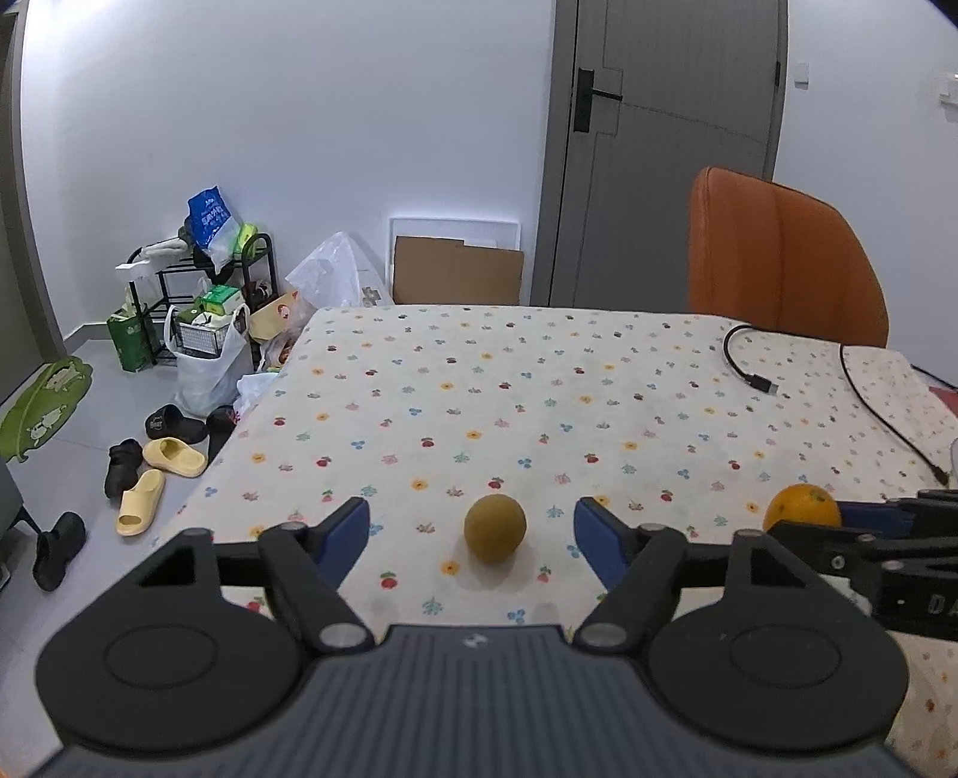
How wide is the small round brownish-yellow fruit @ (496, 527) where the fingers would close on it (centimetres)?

2.6 centimetres

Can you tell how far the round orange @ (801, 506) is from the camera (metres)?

0.144 metres

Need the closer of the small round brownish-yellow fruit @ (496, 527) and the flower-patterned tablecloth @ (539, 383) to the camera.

the small round brownish-yellow fruit

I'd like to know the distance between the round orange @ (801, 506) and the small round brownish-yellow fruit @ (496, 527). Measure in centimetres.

13.0 centimetres

